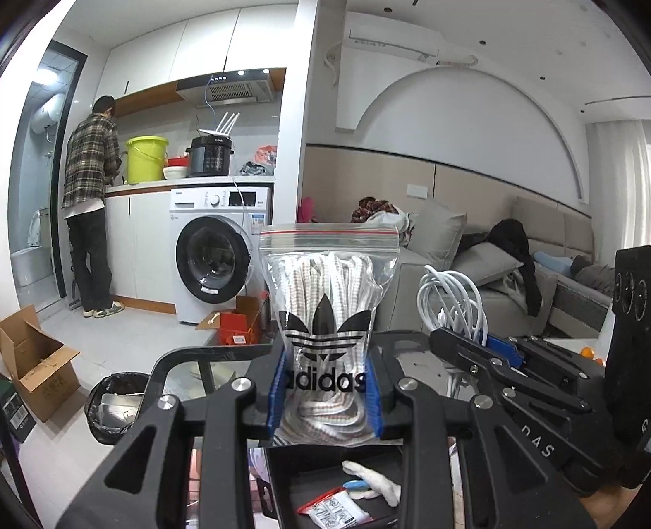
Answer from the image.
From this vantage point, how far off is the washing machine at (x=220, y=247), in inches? I'd say 52.0in.
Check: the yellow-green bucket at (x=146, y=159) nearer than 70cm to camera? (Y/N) N.
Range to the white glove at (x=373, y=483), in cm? 19.9cm from the camera.
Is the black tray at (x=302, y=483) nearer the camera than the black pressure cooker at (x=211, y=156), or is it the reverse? Looks like the black tray.
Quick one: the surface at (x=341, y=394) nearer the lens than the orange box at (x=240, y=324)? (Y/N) Y.
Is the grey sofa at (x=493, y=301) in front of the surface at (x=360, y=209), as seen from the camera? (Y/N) Y.
